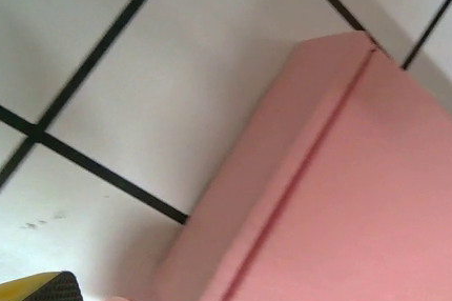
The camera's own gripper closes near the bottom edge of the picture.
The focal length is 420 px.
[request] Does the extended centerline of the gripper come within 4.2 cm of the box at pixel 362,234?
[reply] yes
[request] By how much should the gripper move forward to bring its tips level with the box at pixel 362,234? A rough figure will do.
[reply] roughly 4 cm
